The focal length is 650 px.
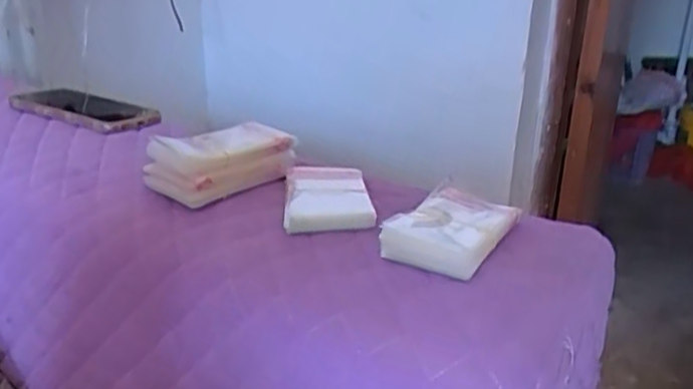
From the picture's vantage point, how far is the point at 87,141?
0.636 meters

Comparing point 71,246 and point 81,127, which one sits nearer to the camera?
point 71,246

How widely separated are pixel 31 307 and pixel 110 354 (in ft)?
0.334

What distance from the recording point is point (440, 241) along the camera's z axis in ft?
1.339

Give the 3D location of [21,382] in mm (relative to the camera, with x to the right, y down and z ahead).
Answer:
(-288, 167, 575)

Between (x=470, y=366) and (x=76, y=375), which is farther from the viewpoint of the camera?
(x=76, y=375)

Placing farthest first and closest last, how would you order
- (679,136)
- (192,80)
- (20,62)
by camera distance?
(679,136)
(192,80)
(20,62)

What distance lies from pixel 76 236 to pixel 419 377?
304 mm

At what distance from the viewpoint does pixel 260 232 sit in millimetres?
469

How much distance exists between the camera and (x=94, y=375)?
0.521 meters

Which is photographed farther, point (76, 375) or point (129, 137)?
point (129, 137)

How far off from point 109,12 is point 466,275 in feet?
3.197

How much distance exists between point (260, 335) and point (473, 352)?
0.141 metres

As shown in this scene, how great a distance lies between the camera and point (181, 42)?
1275 mm

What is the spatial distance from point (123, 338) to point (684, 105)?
2265mm

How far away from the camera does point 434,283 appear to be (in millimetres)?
402

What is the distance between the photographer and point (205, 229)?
0.487 metres

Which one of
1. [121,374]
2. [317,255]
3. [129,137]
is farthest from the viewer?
[129,137]

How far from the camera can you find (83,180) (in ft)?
1.838

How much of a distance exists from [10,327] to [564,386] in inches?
18.40

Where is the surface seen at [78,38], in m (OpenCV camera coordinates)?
(-0.460, -0.268, 1.115)

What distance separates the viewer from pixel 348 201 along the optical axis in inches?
19.53

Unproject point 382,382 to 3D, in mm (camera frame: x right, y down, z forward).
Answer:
(20, 107, 369)
